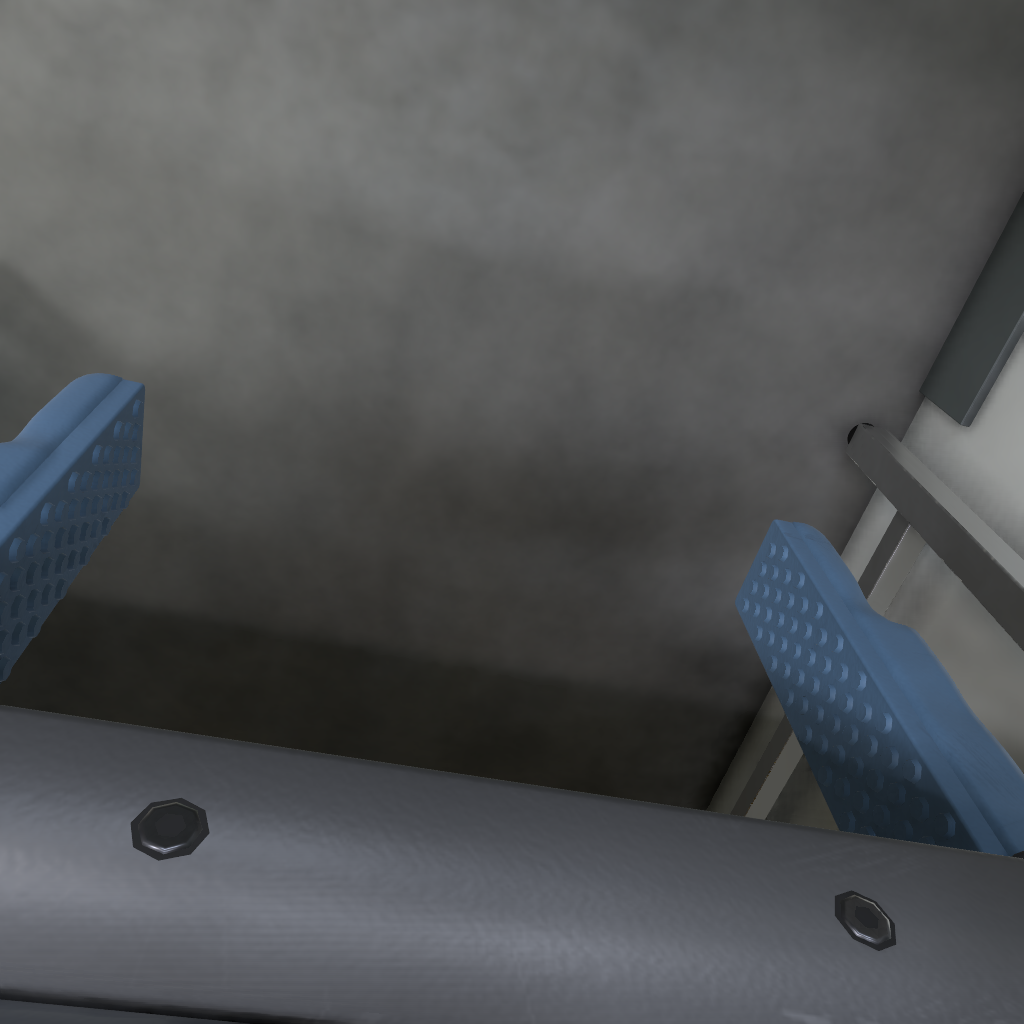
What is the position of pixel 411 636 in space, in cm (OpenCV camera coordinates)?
(-13.7, 17.0, 116.0)

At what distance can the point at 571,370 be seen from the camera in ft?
3.220

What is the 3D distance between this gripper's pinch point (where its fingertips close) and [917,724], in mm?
79

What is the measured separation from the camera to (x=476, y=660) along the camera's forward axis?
46.72 inches

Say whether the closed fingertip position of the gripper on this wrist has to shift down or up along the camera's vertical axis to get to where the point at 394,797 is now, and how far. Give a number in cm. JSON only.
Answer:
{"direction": "down", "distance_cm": 2.3}

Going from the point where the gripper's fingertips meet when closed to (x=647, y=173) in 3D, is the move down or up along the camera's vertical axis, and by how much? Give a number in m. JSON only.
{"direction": "up", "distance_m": 0.348}

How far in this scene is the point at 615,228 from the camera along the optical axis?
90.5 cm

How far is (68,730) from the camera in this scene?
0.060 metres

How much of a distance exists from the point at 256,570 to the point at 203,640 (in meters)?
0.140

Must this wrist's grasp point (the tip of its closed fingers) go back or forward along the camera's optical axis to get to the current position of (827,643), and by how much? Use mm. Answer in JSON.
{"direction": "back", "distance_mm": 21}

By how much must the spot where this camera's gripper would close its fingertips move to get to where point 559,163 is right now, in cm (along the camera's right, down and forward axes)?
(5.7, -35.4, 71.7)

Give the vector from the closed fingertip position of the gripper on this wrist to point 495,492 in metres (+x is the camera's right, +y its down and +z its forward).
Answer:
(-0.012, -0.022, 0.903)

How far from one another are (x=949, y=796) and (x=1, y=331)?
1051 mm

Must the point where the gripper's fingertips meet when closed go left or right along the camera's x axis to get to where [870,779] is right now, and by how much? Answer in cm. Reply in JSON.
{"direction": "right", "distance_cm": 5.6}

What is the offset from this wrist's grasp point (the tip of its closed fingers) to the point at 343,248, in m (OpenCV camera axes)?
(-0.170, -0.277, 0.749)

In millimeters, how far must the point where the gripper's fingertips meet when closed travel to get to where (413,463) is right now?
887

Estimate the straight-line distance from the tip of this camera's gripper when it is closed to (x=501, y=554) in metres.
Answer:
0.951

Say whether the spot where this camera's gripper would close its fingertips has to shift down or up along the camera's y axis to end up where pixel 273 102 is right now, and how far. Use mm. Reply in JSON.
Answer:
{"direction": "up", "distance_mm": 397}

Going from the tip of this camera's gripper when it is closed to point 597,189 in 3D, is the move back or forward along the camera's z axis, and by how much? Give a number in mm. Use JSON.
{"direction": "forward", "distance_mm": 732}

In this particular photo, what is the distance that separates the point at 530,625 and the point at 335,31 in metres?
0.731
